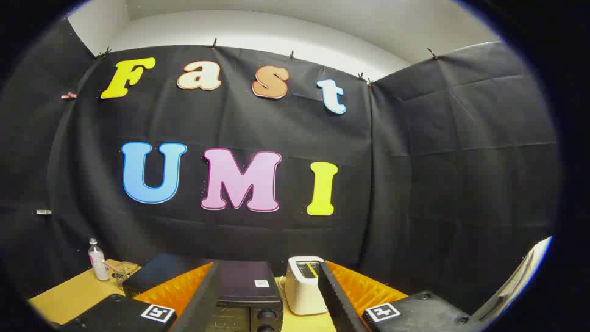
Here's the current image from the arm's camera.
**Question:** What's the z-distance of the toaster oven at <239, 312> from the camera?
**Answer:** Estimated at 24.7 cm.

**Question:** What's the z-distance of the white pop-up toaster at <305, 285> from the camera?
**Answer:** Estimated at 43.1 cm.

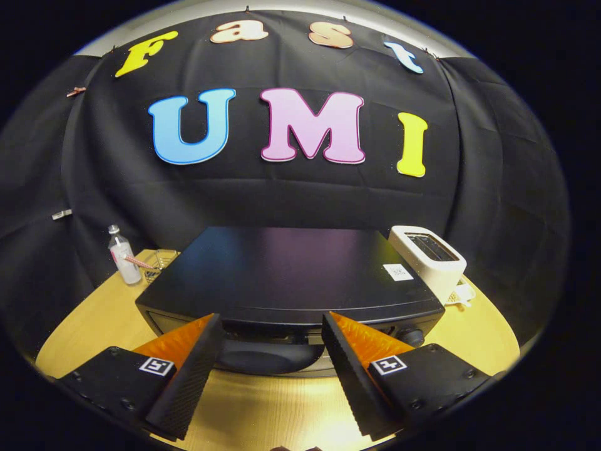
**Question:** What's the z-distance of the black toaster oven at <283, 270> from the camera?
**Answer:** Estimated at 21.9 cm.

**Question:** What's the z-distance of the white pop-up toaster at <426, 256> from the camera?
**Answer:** Estimated at 33.2 cm.

